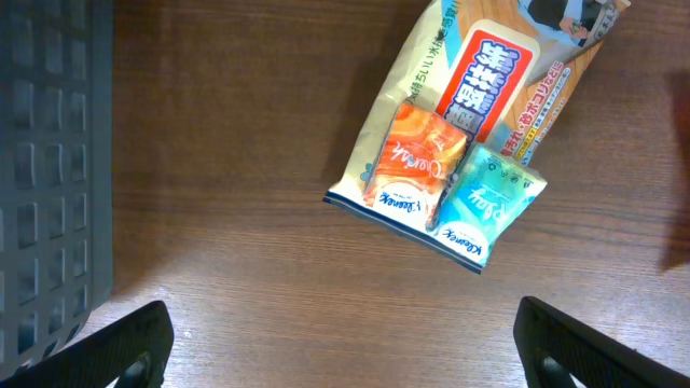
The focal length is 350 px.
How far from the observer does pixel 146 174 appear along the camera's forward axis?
30.7 cm

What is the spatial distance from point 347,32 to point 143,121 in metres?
0.190

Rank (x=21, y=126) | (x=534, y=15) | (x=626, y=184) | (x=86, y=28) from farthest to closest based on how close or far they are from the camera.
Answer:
(x=626, y=184), (x=86, y=28), (x=534, y=15), (x=21, y=126)

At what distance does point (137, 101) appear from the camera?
0.301 m

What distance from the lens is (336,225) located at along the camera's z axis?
0.300m

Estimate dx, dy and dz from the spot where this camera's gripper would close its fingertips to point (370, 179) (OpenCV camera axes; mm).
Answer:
(18, -45, 154)

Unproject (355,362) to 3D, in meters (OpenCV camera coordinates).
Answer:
(0.008, 0.150, 0.313)

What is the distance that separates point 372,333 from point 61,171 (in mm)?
268

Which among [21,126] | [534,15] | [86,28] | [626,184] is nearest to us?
[21,126]

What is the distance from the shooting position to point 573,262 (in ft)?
0.945

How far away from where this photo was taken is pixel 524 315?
92mm

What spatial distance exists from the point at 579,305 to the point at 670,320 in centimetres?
7.3

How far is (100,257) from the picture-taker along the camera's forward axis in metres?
0.293

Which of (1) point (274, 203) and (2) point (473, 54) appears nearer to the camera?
(2) point (473, 54)

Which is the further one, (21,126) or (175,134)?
(175,134)

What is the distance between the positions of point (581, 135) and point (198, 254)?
0.336 meters

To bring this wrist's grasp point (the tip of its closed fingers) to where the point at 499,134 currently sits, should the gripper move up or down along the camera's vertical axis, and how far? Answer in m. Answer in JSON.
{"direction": "up", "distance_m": 0.077}

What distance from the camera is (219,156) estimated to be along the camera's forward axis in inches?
11.84

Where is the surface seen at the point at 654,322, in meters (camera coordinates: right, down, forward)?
(0.257, 0.106, 0.288)

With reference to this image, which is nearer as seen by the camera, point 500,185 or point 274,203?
point 500,185

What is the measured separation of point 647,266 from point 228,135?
36.5cm

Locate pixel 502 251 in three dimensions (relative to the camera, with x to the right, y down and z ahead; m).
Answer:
(0.131, 0.048, 0.292)

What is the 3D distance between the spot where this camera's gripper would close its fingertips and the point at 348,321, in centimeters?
22.7

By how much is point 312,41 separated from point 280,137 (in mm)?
82

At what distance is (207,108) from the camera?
29.7cm

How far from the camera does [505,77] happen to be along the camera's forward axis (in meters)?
0.244

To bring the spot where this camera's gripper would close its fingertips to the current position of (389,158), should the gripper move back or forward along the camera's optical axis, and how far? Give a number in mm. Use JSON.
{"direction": "forward", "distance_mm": 147}
